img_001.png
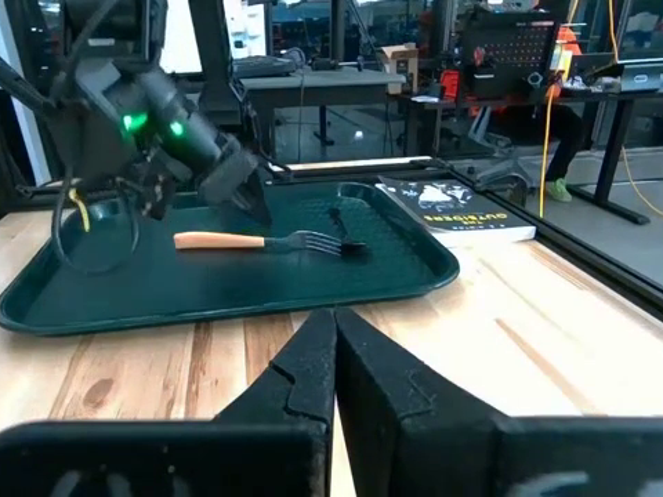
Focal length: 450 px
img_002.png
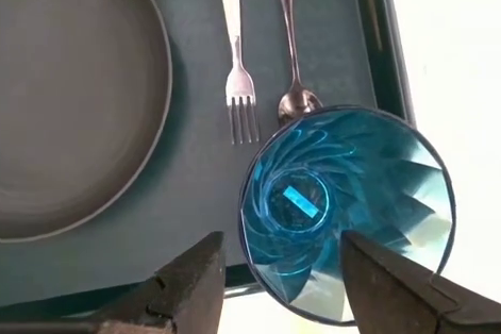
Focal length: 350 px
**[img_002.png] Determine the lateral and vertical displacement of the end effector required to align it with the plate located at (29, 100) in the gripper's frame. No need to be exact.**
Left by 21 cm / up by 2 cm

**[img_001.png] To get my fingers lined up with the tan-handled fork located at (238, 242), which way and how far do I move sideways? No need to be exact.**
Left by 8 cm

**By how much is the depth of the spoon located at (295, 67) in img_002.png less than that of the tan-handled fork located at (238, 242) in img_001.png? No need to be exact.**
25 cm

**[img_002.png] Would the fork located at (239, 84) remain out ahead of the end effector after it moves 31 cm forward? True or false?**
False

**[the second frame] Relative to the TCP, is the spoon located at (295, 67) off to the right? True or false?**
True

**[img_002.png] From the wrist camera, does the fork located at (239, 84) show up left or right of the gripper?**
Left

